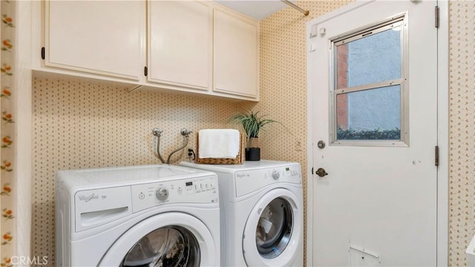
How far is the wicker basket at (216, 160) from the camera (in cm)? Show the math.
Edge pixels: (196, 147), (244, 150)
Actual size ≈ 35.8 cm
Size in pixels = √((244 - 196)² + (150 - 147)²) = 48 px
Focal length ≈ 250 px
Depth = focal length × actual size / size in pixels = 250 × 35.8 / 48 = 186.5 cm
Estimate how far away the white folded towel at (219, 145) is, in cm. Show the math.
Edge pixels: (198, 143), (240, 143)
Actual size ≈ 30.3 cm
Size in pixels = 240 - 198 = 42 px
Depth = focal length × actual size / size in pixels = 250 × 30.3 / 42 = 180.4 cm
